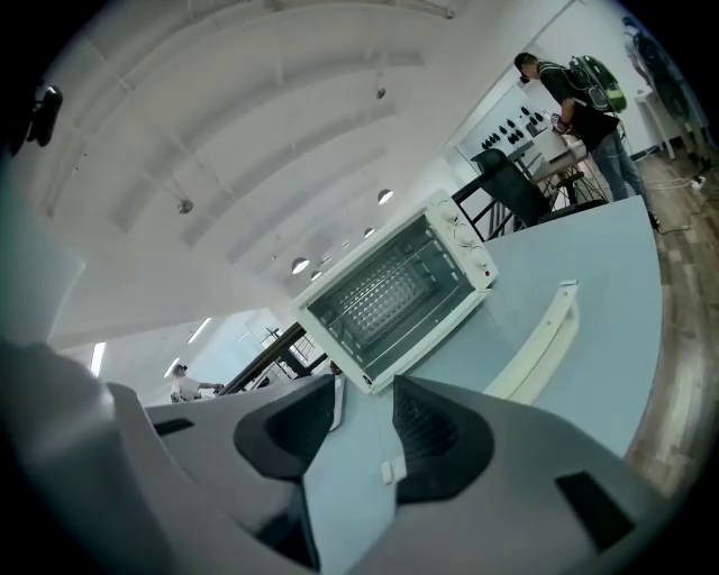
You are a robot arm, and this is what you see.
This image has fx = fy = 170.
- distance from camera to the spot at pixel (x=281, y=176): 289.5 cm.
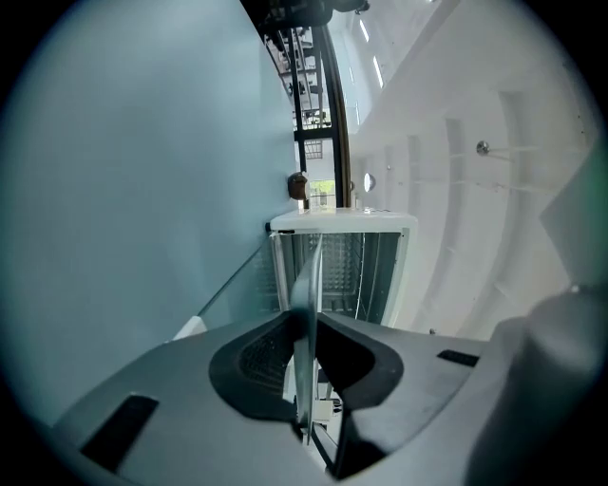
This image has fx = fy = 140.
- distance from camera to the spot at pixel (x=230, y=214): 16.5 cm.
